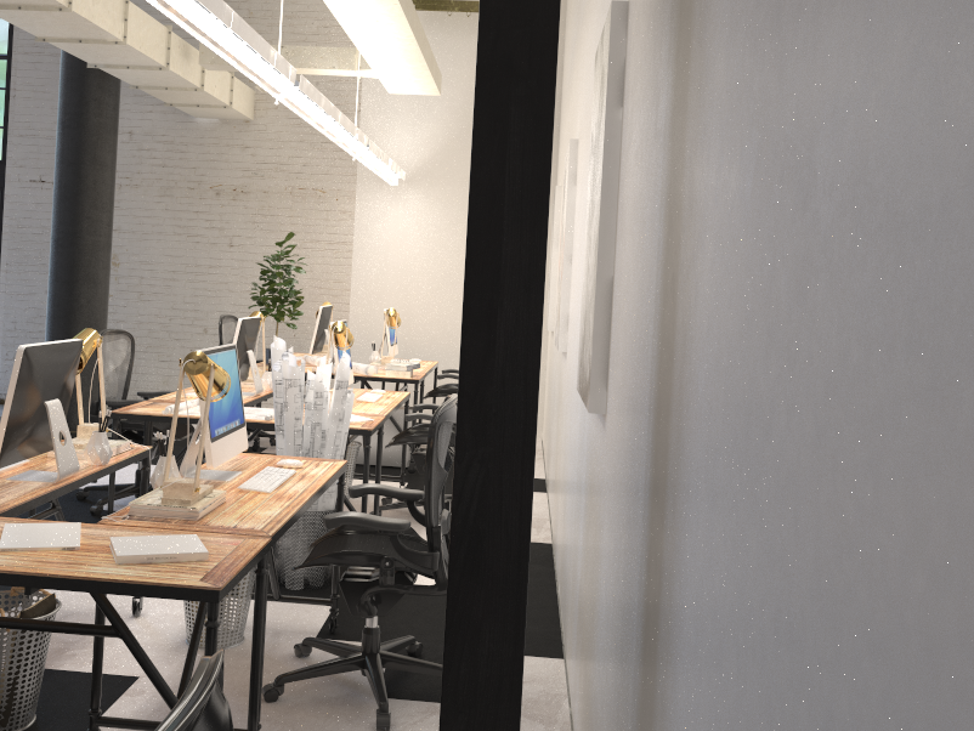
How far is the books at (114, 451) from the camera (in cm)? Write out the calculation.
Opposite edges: (76, 451), (136, 444)
True span ≈ 24.7 cm
Span in pixels = sqrt((136 - 76)^2 + (451 - 444)^2) = 60 px
Focal length ≈ 1080 px
Distance from the camera = focal length * true span / span in pixels = 1080 * 24.7 / 60 = 444.6 cm
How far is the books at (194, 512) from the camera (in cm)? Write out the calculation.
Opposite edges: (128, 508), (225, 500)
True span ≈ 31.3 cm
Span in pixels = sqrt((225 - 128)^2 + (508 - 500)^2) = 97 px
Distance from the camera = focal length * true span / span in pixels = 1080 * 31.3 / 97 = 348.5 cm
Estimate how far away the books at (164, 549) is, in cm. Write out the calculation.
Opposite edges: (111, 550), (206, 547)
True span ≈ 25.5 cm
Span in pixels = sqrt((206 - 111)^2 + (550 - 547)^2) = 95 px
Distance from the camera = focal length * true span / span in pixels = 1080 * 25.5 / 95 = 289.9 cm
